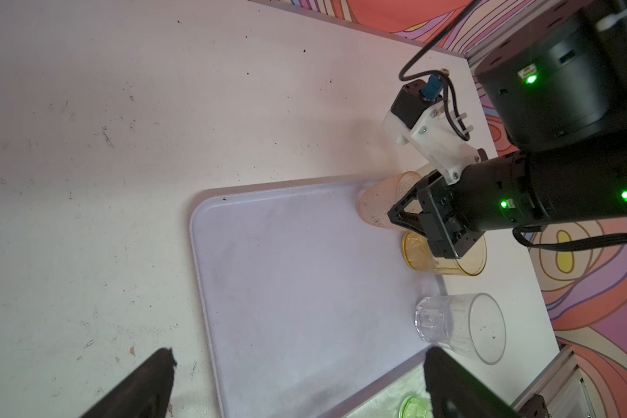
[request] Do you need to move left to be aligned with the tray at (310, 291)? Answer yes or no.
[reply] No.
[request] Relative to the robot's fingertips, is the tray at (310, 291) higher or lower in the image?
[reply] Higher.
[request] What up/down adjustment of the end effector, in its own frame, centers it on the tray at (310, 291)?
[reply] Down by 141 mm.
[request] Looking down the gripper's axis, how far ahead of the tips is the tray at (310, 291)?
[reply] 196 mm.
